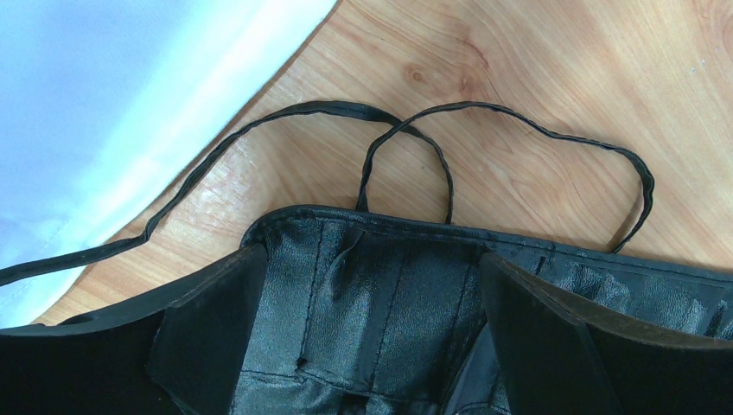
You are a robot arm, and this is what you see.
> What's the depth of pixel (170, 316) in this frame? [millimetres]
80 millimetres or so.
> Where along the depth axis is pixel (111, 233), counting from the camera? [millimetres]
I'd estimate 143 millimetres.
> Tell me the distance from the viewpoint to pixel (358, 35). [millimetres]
Its depth is about 126 millimetres.
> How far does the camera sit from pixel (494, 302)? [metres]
It's 0.129 metres away.
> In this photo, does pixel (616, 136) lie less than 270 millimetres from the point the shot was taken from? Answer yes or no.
yes
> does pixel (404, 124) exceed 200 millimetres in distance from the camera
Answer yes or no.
no
